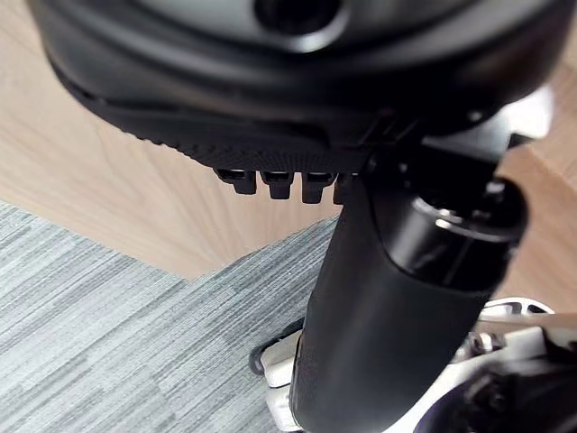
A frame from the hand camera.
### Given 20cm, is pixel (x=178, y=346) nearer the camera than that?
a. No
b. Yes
a

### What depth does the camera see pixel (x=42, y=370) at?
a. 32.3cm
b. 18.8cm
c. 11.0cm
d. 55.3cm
d

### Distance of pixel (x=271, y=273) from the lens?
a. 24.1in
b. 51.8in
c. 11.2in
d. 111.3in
a

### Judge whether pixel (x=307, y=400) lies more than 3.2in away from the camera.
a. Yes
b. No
a

